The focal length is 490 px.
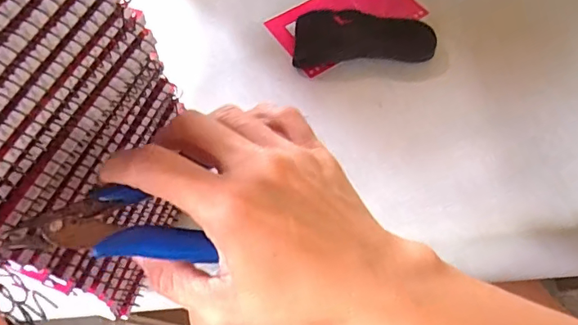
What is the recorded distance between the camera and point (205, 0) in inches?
18.23

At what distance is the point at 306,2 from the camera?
454 mm

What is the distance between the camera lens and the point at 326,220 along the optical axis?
195mm

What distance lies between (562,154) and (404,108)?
4.74 inches

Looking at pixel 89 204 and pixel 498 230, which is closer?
pixel 89 204

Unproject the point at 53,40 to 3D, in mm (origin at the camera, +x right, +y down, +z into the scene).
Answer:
(-93, -48, 194)

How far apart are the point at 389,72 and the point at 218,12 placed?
170 mm

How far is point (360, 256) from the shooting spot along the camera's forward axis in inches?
7.67

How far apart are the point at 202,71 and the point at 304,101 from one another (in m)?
0.093

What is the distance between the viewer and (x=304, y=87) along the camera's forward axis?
40.7 centimetres

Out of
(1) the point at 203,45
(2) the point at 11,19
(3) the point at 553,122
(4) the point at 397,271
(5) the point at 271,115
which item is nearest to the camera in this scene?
(2) the point at 11,19

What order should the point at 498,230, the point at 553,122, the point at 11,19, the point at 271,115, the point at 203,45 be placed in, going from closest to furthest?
the point at 11,19
the point at 271,115
the point at 498,230
the point at 553,122
the point at 203,45

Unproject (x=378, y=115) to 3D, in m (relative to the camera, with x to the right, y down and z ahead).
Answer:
(0.071, -0.038, 0.391)

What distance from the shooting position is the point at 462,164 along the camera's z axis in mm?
363

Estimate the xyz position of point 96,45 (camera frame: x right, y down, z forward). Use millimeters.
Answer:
(-86, -52, 219)

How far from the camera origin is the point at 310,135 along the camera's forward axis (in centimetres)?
23.2

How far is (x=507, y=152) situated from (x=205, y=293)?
10.37 inches

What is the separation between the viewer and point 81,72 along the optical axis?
21.5cm

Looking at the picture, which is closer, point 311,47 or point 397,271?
point 397,271

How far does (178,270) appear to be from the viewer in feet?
0.674

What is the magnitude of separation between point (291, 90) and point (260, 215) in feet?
0.779

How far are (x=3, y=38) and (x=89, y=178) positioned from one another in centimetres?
6.4
